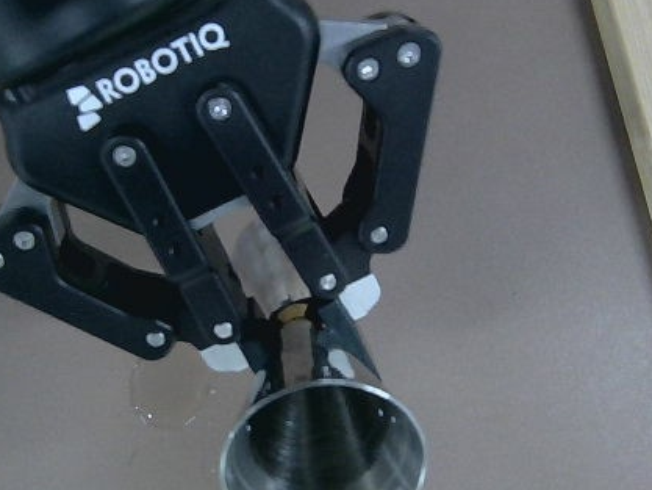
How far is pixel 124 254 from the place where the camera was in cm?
35.9

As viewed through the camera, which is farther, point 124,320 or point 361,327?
point 361,327

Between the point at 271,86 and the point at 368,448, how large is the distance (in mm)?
88

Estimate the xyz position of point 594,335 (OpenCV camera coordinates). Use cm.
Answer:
(13.7, 4.6, 37.5)

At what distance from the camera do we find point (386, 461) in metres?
0.169

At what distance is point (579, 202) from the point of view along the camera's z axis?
0.377m

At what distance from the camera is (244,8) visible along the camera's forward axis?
156mm

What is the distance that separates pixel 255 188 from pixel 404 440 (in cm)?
6.8

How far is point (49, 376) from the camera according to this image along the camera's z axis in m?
0.354

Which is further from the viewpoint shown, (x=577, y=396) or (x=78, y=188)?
(x=577, y=396)

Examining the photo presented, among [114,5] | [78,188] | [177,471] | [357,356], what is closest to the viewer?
[114,5]

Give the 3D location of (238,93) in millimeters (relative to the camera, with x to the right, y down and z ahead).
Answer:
(-20, -34, 161)

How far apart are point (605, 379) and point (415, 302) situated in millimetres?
105

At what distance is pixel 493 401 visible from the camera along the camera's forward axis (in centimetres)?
37.0

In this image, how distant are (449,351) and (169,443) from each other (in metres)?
0.149

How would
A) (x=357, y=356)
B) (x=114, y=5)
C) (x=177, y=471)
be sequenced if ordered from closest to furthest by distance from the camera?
(x=114, y=5) → (x=357, y=356) → (x=177, y=471)

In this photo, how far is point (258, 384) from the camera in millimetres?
174

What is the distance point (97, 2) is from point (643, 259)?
0.319 meters

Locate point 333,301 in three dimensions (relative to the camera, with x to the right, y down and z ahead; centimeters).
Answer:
(0.2, 1.5, 19.4)

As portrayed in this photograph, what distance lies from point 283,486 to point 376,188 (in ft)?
0.249

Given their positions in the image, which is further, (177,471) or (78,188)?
(177,471)

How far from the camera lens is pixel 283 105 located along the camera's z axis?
17.0cm

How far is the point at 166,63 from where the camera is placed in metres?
0.157
